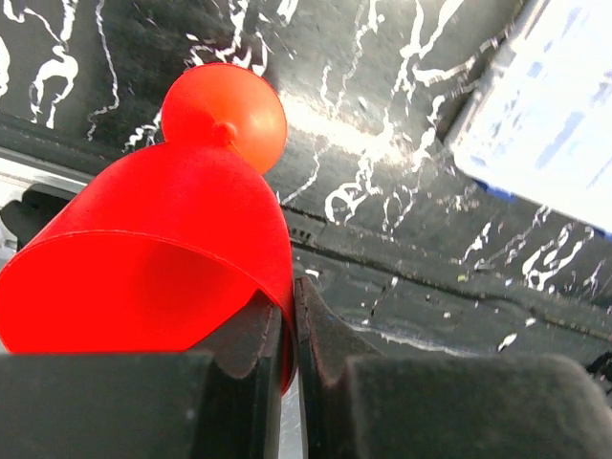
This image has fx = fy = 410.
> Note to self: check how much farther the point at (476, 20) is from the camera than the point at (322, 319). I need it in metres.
0.174 m
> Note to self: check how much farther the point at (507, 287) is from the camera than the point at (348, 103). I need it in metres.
0.116 m
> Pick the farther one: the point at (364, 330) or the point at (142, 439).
The point at (364, 330)
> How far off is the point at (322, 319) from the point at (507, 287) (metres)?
0.367 m
